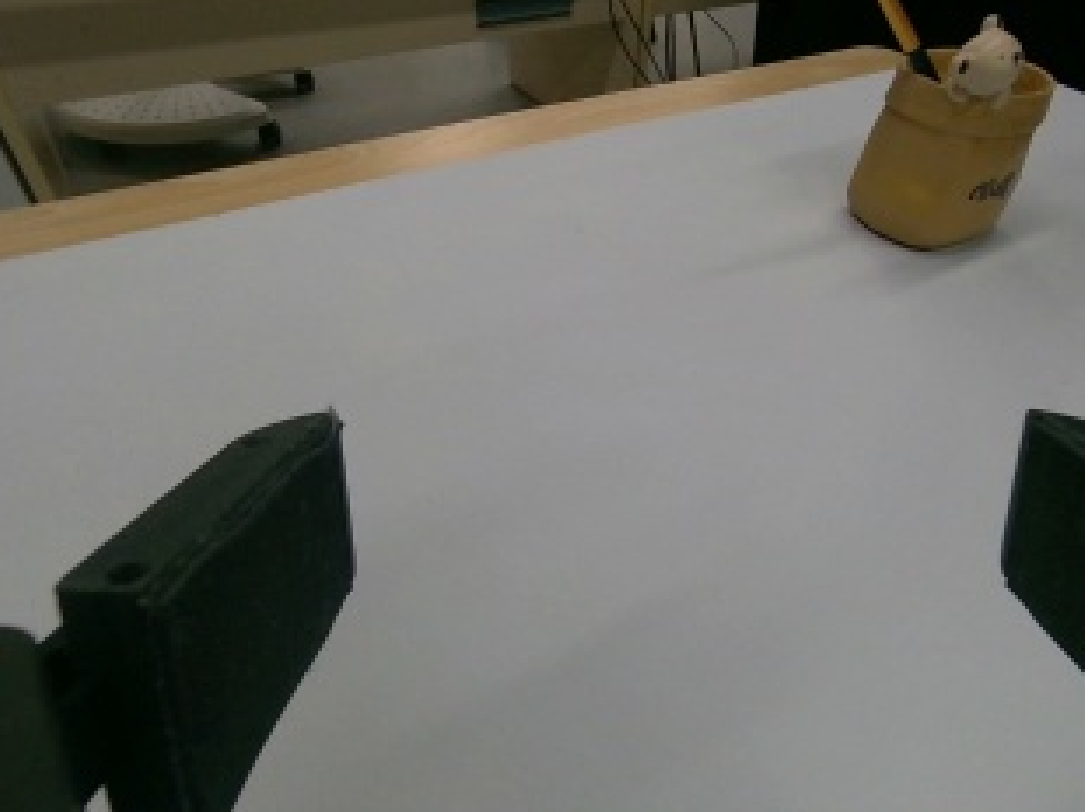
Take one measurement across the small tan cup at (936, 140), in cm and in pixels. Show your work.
Actual span ≈ 7.2 cm
Edge pixels: (881, 116), (1019, 176)
Span in the image = √((1019 - 881)² + (176 - 116)²) = 150 px
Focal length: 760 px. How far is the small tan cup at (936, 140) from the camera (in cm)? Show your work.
Depth = focal length × actual span / span in the image = 760 × 7.2 / 150 = 36.5 cm
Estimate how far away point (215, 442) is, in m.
0.263
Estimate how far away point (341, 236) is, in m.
0.367
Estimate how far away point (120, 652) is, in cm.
6.1
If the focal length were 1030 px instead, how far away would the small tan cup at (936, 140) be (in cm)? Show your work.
Depth = focal length × actual span / span in the image = 1030 × 7.2 / 150 = 49.4 cm
